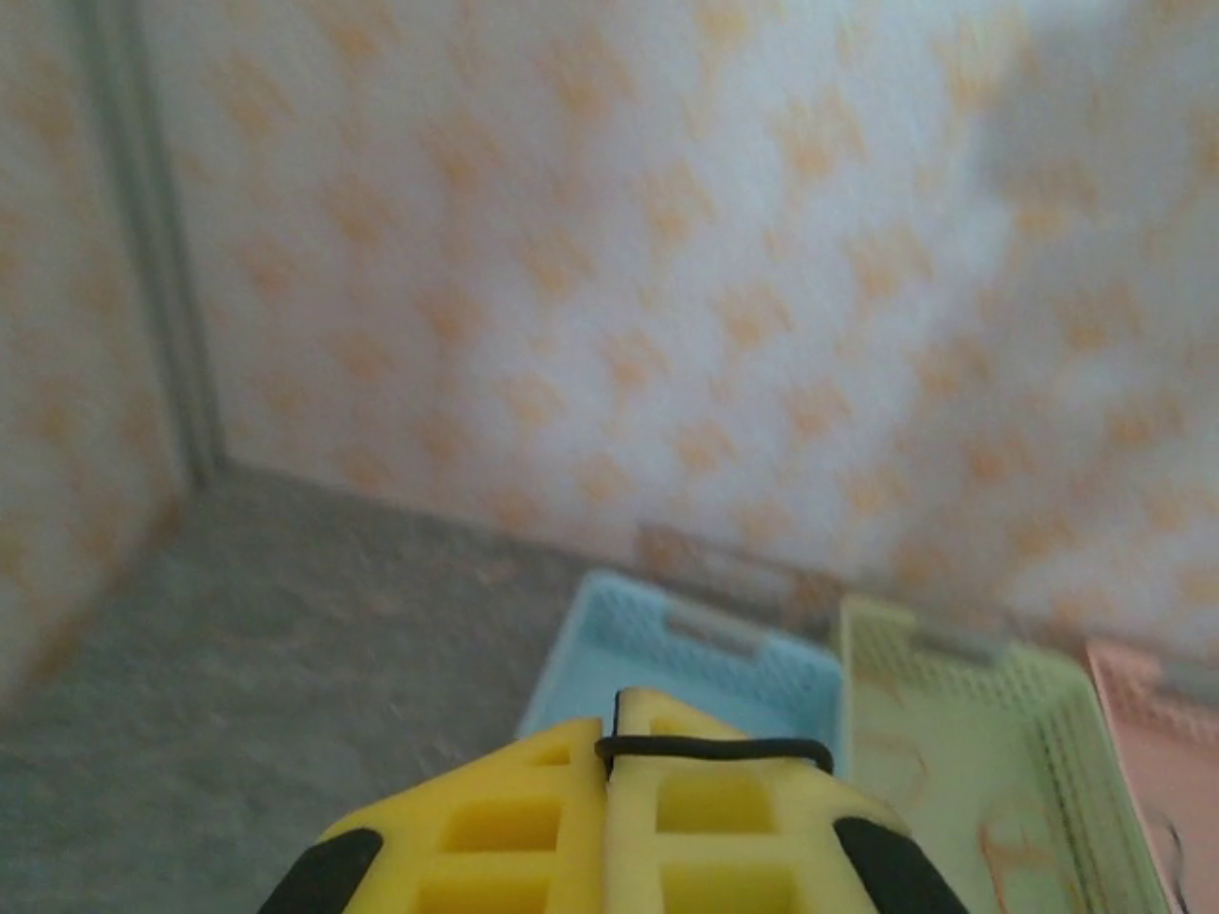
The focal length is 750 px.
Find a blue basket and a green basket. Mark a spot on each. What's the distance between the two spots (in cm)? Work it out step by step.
Blue basket: pixel (768, 684), depth ≈ 59.0 cm
Green basket: pixel (976, 732), depth ≈ 63.5 cm
Offset across the image ≈ 19.6 cm
Depth offset = 63.5 − 59.0 = 4.5 cm
Total distance = √(offset across the image² + depth offset²) = √(19.6² + 4.5²) = 20.1 cm
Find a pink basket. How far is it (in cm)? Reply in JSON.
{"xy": [1162, 703], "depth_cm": 63.7}
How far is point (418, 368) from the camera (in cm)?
60.0
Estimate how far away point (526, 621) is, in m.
0.637
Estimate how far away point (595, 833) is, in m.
0.063
